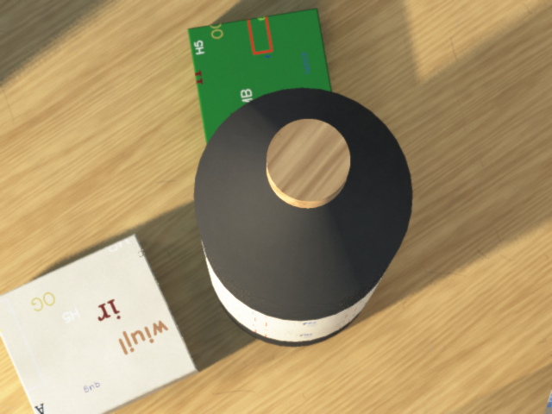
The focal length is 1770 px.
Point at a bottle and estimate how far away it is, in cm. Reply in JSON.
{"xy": [300, 212], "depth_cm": 65.2}
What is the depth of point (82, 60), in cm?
95.5
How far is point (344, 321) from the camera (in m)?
0.857
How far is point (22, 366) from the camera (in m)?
0.903
